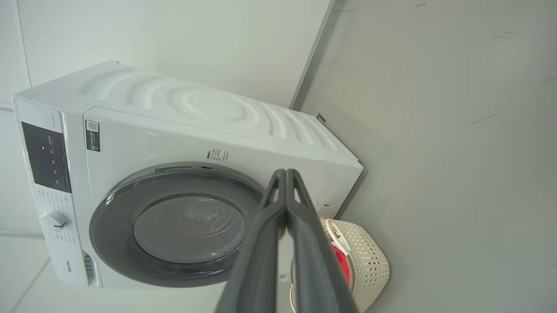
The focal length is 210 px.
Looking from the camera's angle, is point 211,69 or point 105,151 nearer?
point 105,151

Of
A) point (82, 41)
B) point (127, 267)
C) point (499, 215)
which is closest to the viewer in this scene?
point (499, 215)

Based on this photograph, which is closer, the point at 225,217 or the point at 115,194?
the point at 115,194

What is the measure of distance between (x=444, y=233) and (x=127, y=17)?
1.266 meters

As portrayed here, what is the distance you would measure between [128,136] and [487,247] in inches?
28.48

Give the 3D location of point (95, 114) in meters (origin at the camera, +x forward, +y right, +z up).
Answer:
(0.393, -0.346, 0.111)

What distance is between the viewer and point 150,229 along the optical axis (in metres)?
0.561

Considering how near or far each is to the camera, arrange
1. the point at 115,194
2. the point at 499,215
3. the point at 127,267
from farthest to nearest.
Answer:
the point at 127,267 > the point at 115,194 > the point at 499,215

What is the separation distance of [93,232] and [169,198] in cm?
17.9

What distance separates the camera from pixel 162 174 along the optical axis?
17.90 inches

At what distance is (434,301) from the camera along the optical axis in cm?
41.9

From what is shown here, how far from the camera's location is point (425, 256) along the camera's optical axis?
45.5 centimetres

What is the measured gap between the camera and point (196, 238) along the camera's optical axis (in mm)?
648

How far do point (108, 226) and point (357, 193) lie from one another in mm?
671

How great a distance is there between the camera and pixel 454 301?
386 mm

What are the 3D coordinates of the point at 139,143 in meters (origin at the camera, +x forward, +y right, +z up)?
(0.446, -0.294, 0.062)

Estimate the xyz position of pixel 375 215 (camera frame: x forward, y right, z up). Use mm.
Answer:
(599, 284, -125)

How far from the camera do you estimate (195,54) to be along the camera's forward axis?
2.986 feet

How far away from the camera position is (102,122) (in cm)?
39.7

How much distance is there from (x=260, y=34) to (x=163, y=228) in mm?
871

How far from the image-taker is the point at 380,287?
489 millimetres

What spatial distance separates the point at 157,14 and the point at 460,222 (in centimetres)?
120.0

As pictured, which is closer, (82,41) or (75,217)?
(75,217)
